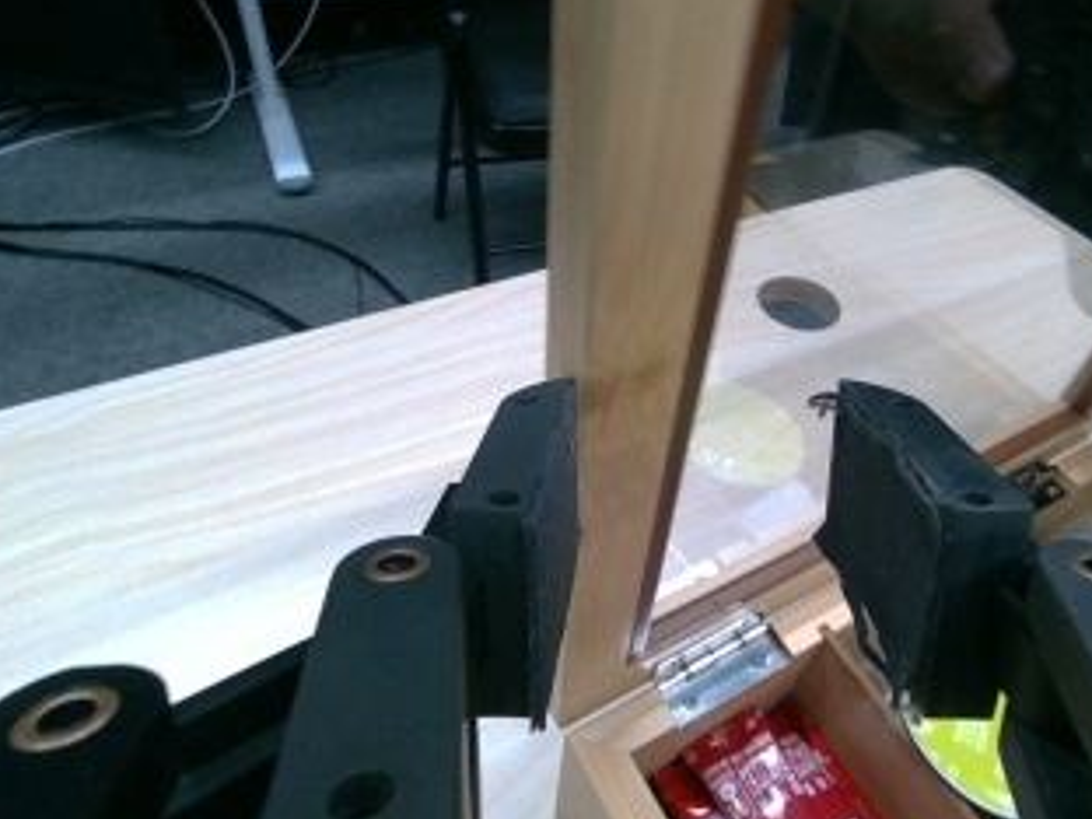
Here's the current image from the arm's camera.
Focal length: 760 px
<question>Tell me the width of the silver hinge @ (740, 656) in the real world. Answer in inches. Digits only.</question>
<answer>0.7</answer>
